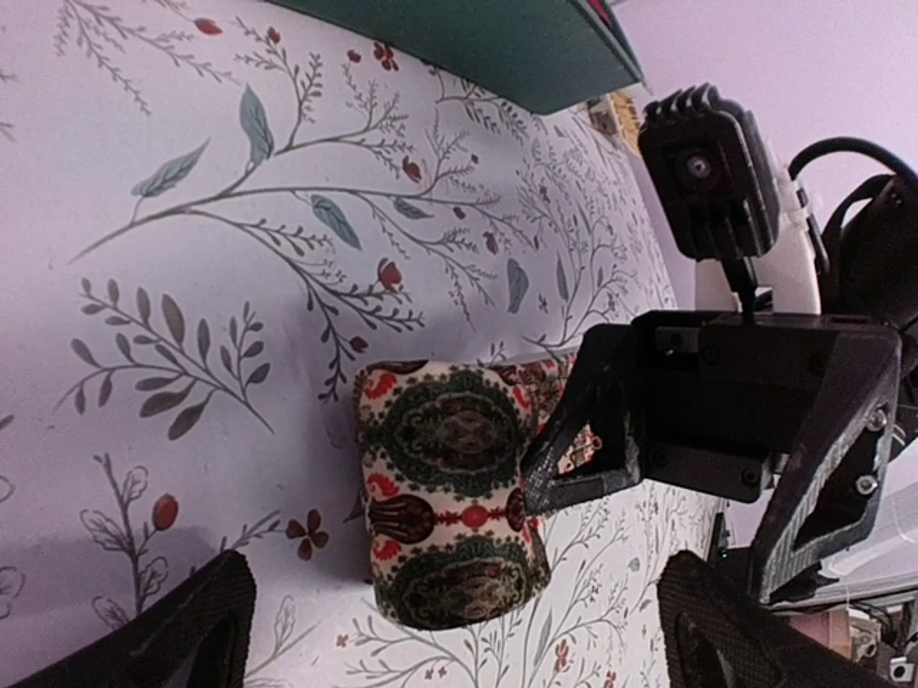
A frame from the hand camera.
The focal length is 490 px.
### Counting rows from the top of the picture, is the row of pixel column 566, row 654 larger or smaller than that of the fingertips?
Larger.

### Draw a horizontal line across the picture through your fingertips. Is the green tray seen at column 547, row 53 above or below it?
Above.

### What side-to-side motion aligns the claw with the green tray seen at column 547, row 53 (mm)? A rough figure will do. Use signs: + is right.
+49

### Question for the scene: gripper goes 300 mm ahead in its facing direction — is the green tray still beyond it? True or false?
False.

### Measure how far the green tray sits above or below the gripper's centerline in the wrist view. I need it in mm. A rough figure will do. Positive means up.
+126

